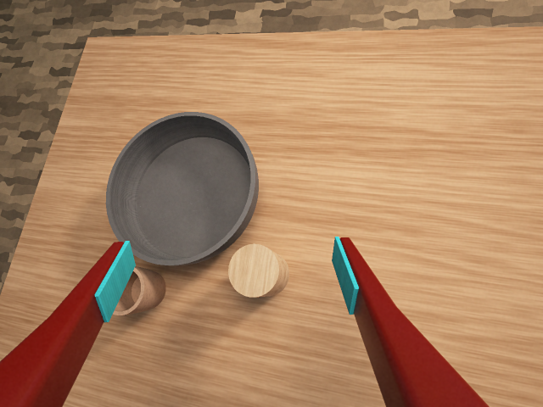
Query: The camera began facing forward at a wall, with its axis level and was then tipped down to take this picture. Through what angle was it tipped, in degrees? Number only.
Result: 71
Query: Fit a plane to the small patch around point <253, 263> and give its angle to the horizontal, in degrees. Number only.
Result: 0
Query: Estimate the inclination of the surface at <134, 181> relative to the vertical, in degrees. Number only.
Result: 17
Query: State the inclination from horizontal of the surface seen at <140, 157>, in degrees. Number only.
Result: 78
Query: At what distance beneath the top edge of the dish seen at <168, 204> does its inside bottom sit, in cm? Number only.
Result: 3
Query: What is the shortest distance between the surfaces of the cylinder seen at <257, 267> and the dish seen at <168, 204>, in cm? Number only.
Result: 1
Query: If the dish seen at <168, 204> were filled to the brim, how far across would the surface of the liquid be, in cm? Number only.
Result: 11
